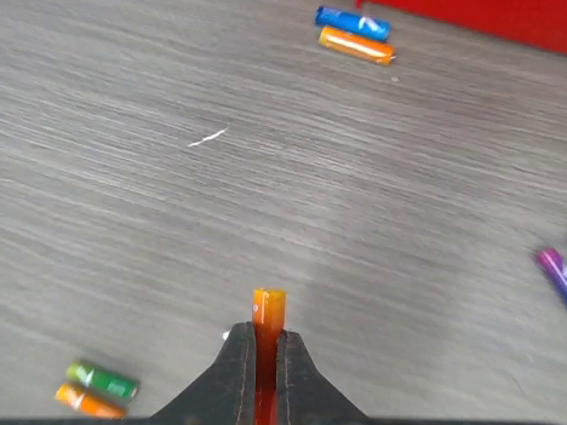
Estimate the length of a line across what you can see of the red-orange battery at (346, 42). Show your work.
Actual size ≈ 4.3 cm
Edge pixels: (320, 34), (394, 57)
Apparent size = √((394 - 320)² + (57 - 34)²) = 77 px
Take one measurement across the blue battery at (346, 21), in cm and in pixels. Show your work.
Actual size ≈ 4.2 cm
Edge pixels: (317, 14), (389, 33)
Apparent size = √((389 - 317)² + (33 - 14)²) = 74 px
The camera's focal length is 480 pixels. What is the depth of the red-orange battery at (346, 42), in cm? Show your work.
Depth = focal length · actual size / apparent size = 480 · 4.3 / 77 = 26.8 cm
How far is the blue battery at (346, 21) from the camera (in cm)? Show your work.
Depth = focal length · actual size / apparent size = 480 · 4.2 / 74 = 27.2 cm
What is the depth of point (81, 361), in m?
0.284
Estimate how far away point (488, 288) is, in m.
0.247
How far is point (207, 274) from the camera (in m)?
0.274
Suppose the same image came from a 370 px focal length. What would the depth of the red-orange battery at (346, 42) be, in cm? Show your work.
Depth = focal length · actual size / apparent size = 370 · 4.3 / 77 = 20.7 cm
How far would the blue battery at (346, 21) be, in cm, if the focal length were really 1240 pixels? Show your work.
Depth = focal length · actual size / apparent size = 1240 · 4.2 / 74 = 70.4 cm
